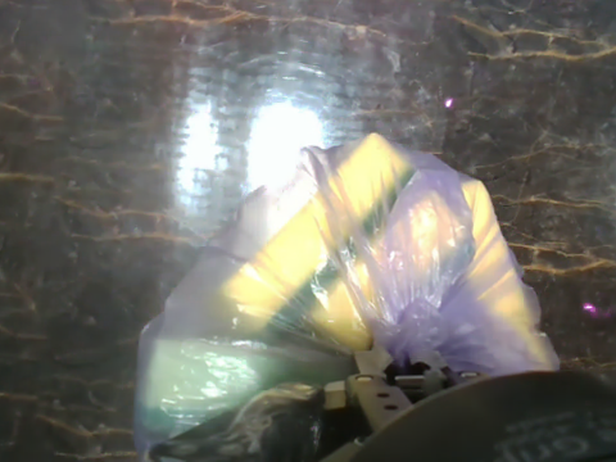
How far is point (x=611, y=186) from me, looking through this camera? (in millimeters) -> The camera sees point (x=611, y=186) at a depth of 410 mm.
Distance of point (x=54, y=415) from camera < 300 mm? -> no
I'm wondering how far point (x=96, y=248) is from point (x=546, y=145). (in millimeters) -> Point (x=546, y=145) and point (x=96, y=248) are 317 mm apart.
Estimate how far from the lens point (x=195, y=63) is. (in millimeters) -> In this image, the depth of point (x=195, y=63) is roughly 399 mm.
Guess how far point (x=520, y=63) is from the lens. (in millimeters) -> The camera is separated from point (x=520, y=63) by 408 mm.
